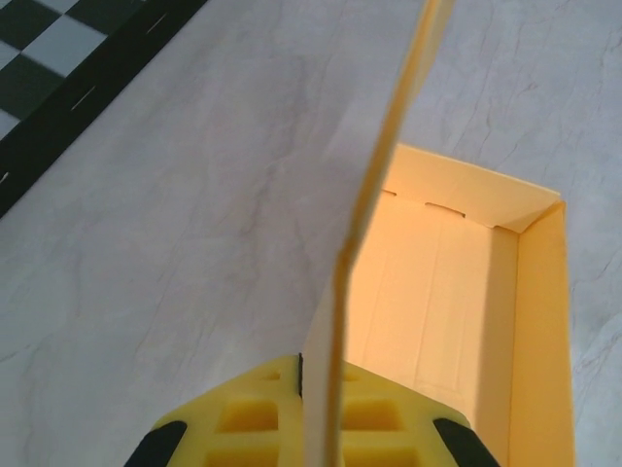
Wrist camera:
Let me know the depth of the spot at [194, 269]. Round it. It's about 24 cm away.
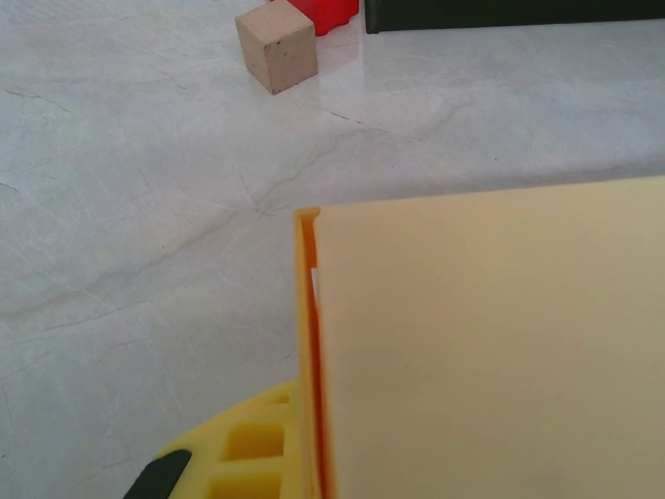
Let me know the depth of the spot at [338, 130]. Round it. It's about 20 cm away.
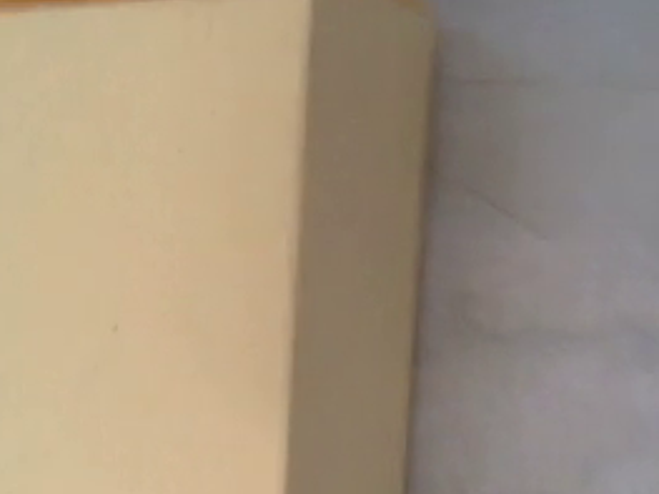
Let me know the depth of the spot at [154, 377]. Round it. It's about 15 cm away.
